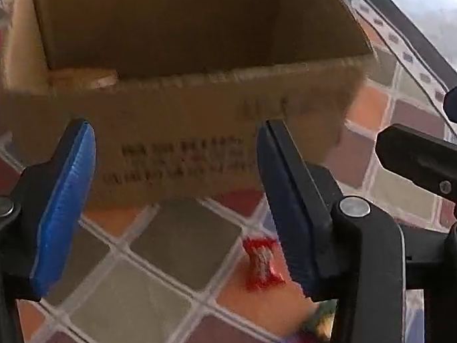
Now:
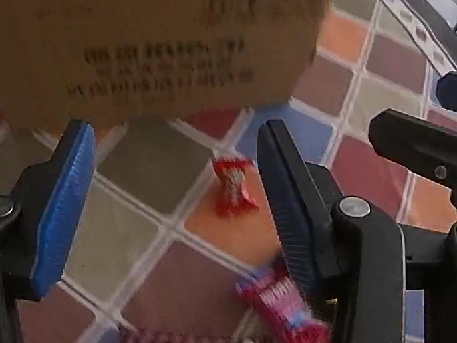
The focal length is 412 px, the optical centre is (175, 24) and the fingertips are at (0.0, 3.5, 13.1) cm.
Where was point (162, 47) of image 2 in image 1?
[196, 142]
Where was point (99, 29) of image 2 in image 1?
[136, 129]
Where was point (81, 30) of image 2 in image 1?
[119, 130]
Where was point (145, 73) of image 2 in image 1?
[179, 163]
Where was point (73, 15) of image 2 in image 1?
[111, 118]
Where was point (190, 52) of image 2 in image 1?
[222, 144]
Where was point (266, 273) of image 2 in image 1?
[292, 342]
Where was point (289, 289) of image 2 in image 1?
out of view
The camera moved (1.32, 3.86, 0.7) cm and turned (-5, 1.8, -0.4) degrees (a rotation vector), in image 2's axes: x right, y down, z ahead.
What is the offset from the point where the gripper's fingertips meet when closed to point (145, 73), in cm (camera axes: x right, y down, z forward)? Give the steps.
In image 1: (179, 163)
Lens distortion: too large to triangulate
Depth ≈ 26.8 cm
Right of the camera = (x − centre x) × depth ÷ focal length = (145 − 175) × 26.8 ÷ 412 = -2.0 cm
Down from the camera = (y − centre y) × depth ÷ focal length = (73 − 24) × 26.8 ÷ 412 = 3.2 cm
From the fingertips = (right, down, depth) − fingertips = (-2.0, 3.2, 26.8) − (0.0, 3.5, 13.1) = (-2.0, -0.3, 13.7) cm
Between the fingers? no
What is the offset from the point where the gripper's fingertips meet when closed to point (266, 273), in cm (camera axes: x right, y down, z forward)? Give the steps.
In image 1: (292, 342)
Lens distortion: too large to triangulate
Depth ≈ 21.9 cm
Right of the camera ≈ 5.7 cm
Down from the camera ≈ 15.5 cm
From the fingertips = (right, down, depth) − fingertips = (5.7, 15.5, 21.9) − (0.0, 3.5, 13.1) = (5.7, 12.0, 8.8) cm
Between the fingers? no
